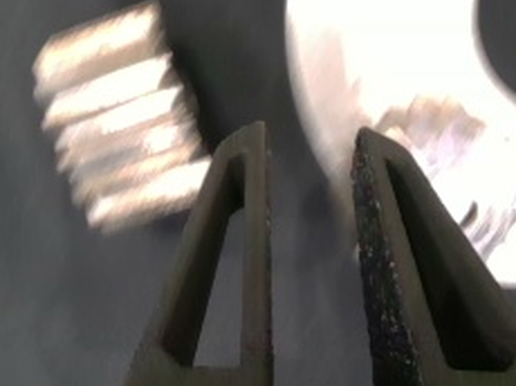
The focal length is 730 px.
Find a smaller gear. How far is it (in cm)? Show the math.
Location: (117, 115)
Edges: (84, 24), (156, 218)
Apparent size = sqrt((156 - 84)^2 + (218 - 24)^2) = 207 px
True size: about 4.7 cm
Distance = focal length * true size / apparent size = 730 * 4.7 / 207 = 16.6 cm
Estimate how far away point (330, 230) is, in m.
0.193
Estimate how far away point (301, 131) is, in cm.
18.6
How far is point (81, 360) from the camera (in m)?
0.199
